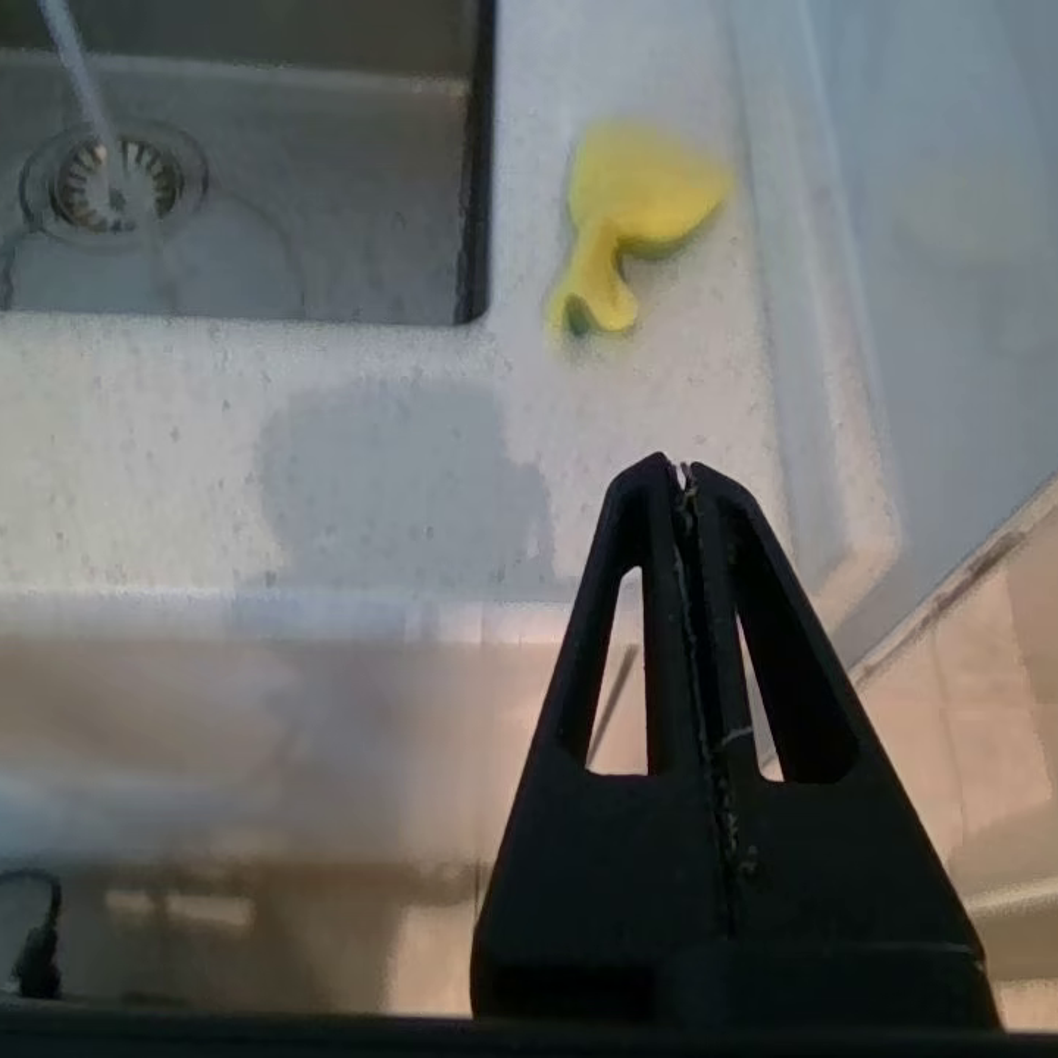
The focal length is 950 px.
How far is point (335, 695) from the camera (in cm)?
33.7
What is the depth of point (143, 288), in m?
0.569
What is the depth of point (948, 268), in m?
0.240
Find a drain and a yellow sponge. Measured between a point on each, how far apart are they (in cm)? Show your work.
Drain: pixel (80, 196), depth: about 59.4 cm
Yellow sponge: pixel (648, 188), depth: about 32.6 cm
Gap in the image plane: about 35.6 cm
Depth gap = 59.4 - 32.6 = 26.8 cm
Total distance = sqrt(gap in the image plane^2 + depth gap^2) = sqrt(35.6^2 + 26.8^2) = 44.6 cm
